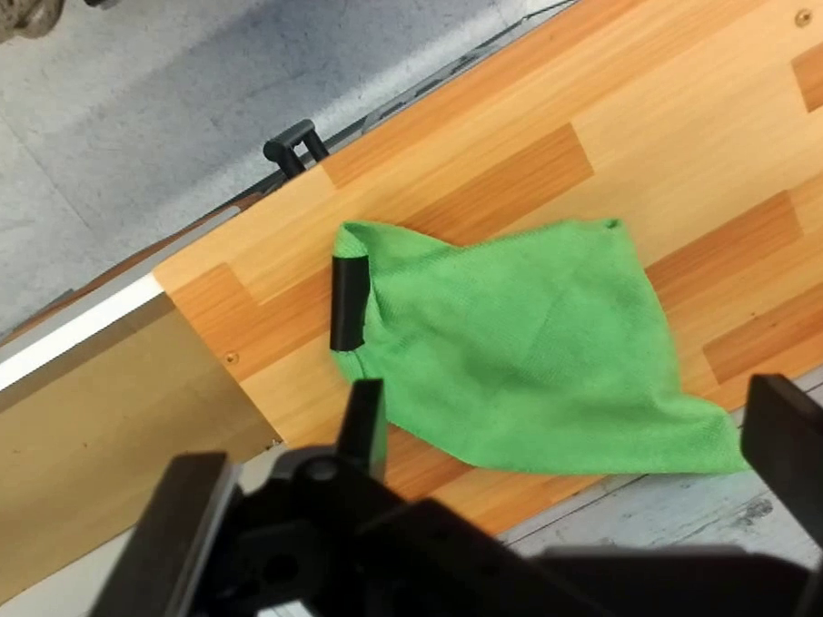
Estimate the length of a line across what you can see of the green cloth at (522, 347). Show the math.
Physical size ~ 17.2 cm
Endpoints: (331, 350), (674, 346)
Apparent size = sqrt((674 - 331)**2 + (350 - 346)**2) = 343 px
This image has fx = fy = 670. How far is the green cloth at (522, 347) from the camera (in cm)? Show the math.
Distance = focal length * physical size / apparent size = 670 * 17.2 / 343 = 33.6 cm
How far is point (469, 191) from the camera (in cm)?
33.4
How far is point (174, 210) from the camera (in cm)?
87.1
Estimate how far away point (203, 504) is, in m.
0.102
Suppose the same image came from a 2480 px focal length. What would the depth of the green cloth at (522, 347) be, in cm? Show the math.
Distance = focal length * physical size / apparent size = 2480 * 17.2 / 343 = 124.4 cm
